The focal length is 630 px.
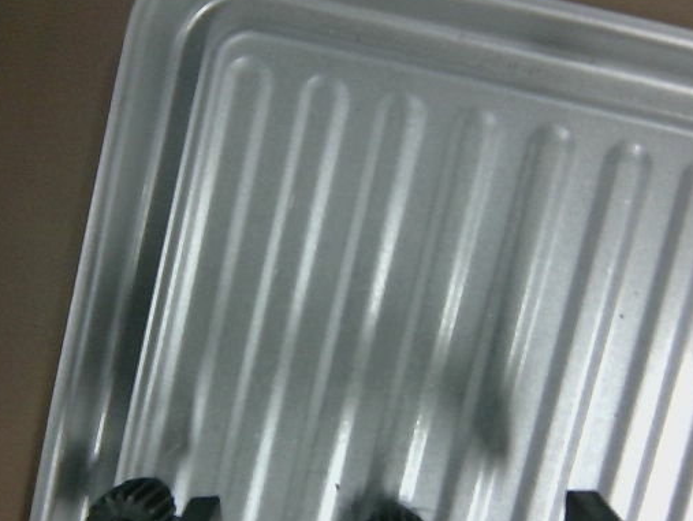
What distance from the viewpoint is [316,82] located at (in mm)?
165

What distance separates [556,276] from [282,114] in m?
0.08

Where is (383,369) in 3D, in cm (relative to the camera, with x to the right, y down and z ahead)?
(1.0, 2.9, 16.7)

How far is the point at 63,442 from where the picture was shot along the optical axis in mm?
166

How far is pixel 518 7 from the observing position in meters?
0.16

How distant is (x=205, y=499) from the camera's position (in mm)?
142

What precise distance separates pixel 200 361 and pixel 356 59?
0.09 metres

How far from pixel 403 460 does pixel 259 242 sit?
0.07 metres

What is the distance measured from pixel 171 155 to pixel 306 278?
0.157 ft

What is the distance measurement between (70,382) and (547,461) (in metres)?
0.13

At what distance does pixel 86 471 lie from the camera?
170mm

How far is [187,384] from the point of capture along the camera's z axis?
0.555ft

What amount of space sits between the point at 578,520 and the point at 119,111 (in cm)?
14.6

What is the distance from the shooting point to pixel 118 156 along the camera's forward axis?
161 mm

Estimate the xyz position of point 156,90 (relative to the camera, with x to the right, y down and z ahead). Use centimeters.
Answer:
(-4.9, -4.3, 16.4)

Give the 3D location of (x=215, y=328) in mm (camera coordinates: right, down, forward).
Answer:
(-35, 18, 168)

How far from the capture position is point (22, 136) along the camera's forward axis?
0.17 metres

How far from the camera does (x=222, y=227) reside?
16.7cm
